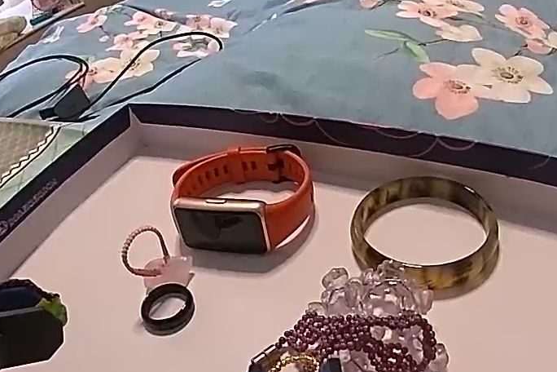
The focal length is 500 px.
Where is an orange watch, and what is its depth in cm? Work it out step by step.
Position in the image: (212, 223)
Edges: (171, 206), (313, 196)
Size in the image = √((313 - 171)² + (206 - 196)²) = 142 px
True size ≈ 6.1 cm
Depth = focal length × true size / size in the image = 500 × 6.1 / 142 = 21.5 cm
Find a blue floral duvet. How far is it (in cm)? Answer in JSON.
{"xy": [537, 20], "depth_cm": 57.6}
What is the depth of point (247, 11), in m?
0.85
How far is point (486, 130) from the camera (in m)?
0.38
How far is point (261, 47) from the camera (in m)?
0.52
